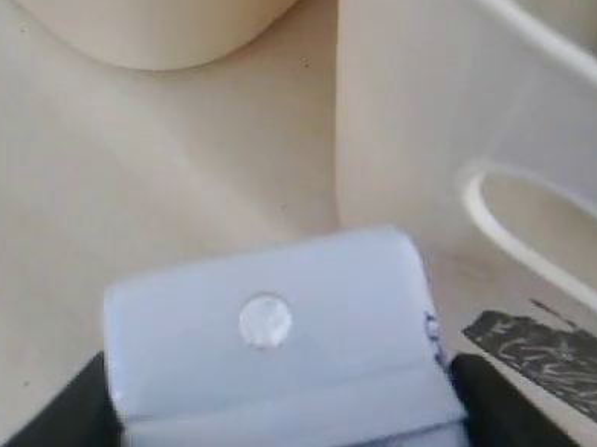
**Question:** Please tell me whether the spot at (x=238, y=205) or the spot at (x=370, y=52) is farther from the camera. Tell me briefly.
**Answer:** It's the spot at (x=238, y=205).

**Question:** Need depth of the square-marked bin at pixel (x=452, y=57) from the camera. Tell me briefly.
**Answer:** It's roughly 8.4 cm from the lens.

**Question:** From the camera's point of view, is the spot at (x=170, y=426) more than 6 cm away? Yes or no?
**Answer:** yes

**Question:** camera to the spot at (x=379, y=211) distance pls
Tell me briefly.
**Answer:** It's 14.4 cm away.

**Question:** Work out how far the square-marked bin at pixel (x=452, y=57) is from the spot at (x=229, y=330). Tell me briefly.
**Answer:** Around 4.5 cm, point to point.

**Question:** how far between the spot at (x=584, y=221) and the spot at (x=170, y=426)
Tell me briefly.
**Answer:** About 16.2 cm, straight-line.

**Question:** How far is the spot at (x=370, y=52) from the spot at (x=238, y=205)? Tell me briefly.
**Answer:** roughly 12.3 cm

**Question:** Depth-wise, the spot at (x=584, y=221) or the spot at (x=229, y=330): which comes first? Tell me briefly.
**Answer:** the spot at (x=229, y=330)

